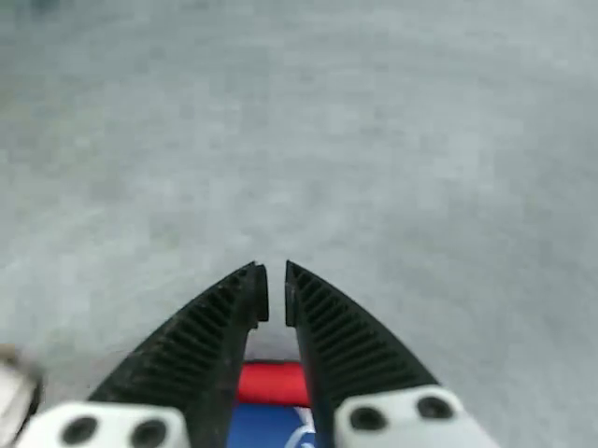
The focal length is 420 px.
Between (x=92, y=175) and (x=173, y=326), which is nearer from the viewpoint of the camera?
(x=173, y=326)

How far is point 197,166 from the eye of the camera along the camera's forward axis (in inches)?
8.20

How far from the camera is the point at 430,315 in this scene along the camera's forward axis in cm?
25.0

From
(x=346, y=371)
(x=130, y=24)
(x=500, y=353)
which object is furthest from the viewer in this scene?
(x=500, y=353)

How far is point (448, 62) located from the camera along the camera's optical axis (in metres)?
0.189

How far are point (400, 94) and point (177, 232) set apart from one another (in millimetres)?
130

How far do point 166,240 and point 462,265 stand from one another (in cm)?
16.1

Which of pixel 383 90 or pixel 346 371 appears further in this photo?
pixel 383 90

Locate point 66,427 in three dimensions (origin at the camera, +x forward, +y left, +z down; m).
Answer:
(0.072, 0.039, 0.036)

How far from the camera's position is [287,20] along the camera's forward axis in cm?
18.0

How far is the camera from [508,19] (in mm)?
182

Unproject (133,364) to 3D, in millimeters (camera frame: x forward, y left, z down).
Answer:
(89, 34, 30)

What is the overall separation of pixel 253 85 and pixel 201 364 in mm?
136

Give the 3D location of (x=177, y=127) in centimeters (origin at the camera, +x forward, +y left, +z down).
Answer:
(20.0, 5.5, -4.3)

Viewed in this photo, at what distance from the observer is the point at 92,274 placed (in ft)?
0.748

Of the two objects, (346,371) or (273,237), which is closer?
(346,371)

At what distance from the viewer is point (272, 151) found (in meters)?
0.205

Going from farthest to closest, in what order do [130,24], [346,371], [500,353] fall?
[500,353] → [130,24] → [346,371]

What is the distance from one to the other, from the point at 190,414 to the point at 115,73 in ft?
0.531

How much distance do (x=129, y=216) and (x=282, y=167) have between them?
0.083 m

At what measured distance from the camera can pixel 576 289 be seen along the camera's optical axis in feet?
0.815

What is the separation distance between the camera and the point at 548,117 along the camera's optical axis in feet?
0.656

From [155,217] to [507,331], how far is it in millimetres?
216
